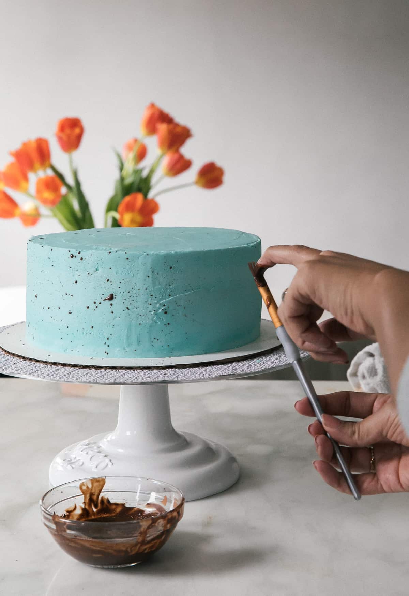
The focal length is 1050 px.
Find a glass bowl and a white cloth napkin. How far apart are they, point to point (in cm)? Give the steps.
Glass bowl: at (112, 533), depth ≈ 77.0 cm
White cloth napkin: at (369, 371), depth ≈ 120.8 cm
Difference across the image ≈ 27.3 cm
Depth difference = 120.8 − 77.0 = 43.8 cm
Distance = √(difference across the image² + depth difference²) = √(27.3² + 43.8²) = 51.6 cm
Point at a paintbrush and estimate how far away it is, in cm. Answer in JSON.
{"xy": [299, 366], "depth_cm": 81.8}
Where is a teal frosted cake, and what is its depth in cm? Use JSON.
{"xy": [142, 292], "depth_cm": 90.1}
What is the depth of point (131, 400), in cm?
97.0
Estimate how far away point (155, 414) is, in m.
0.968
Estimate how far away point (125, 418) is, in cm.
97.6
